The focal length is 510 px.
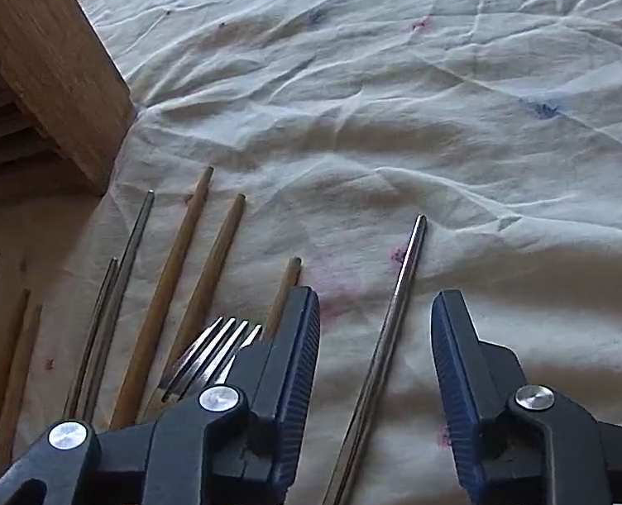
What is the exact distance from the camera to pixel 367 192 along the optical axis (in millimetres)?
178

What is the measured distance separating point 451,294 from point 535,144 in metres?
0.08

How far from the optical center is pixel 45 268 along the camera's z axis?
8.59 inches

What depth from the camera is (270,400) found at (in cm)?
8.7

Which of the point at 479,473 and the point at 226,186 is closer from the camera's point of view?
the point at 479,473

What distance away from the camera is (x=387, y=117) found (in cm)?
19.2

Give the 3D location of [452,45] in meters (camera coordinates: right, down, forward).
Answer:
(0.060, -0.089, 0.201)

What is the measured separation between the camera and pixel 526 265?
0.14 metres

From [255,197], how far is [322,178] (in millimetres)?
27

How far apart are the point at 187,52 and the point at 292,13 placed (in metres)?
0.07

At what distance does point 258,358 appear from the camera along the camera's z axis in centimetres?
9.8

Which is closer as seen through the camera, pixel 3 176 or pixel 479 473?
pixel 479 473

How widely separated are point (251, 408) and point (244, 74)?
7.62 inches

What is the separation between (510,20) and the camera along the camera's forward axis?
0.645 feet

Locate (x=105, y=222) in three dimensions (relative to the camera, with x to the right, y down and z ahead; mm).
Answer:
(-94, -11, 219)

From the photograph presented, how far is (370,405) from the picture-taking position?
0.14 metres

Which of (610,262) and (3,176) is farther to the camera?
(3,176)
